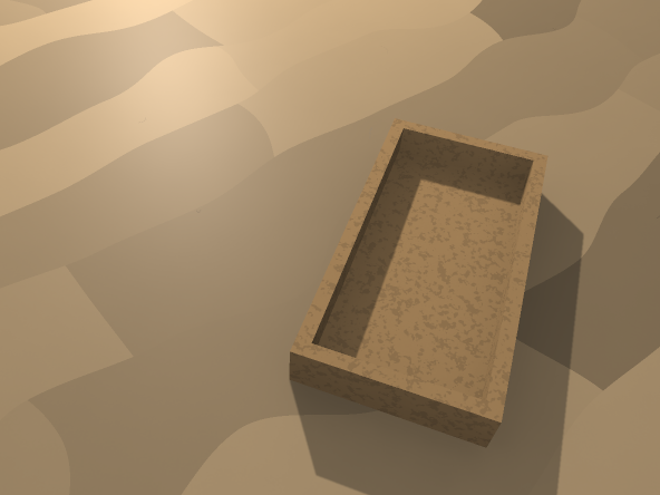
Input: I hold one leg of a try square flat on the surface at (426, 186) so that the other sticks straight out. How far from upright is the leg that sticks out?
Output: 0 degrees.
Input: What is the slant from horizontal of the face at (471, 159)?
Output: 90 degrees.
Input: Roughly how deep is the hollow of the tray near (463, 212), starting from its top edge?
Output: 1.3 cm.
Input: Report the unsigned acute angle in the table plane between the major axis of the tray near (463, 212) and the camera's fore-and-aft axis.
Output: 15 degrees.
